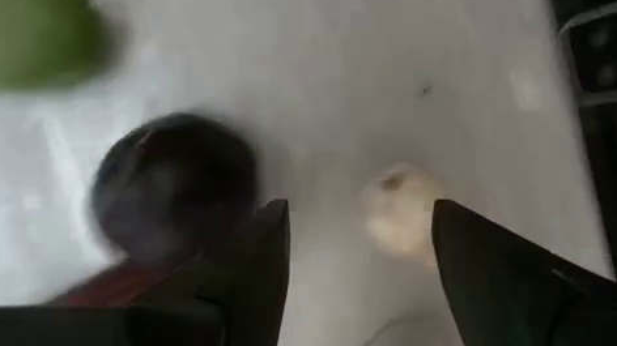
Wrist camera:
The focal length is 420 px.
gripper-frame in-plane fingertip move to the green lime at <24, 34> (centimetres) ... left 12.3 / up 4.2
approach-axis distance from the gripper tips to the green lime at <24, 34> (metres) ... 0.066
